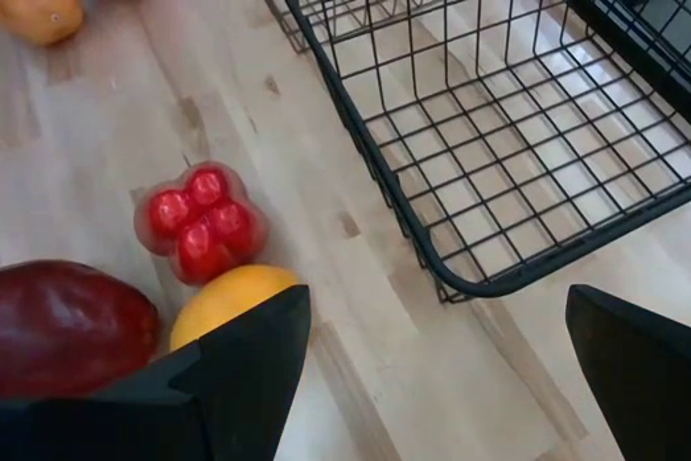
### how far to strafe and how far to raise or lower to aim at the dark red apple
left 18.1 cm; down 5.9 cm

### Work out how far left or right the yellow fruit is from the claw.
left 10.1 cm

### Moving forward 6 cm along where it's aimed, does the hand stay short of the red pepper? Answer yes or no.
yes

### What's the left-right separation from the fingertips to the red pepper?
left 11.8 cm

### Find the distance between the dark red apple and the camera.
20.8 cm

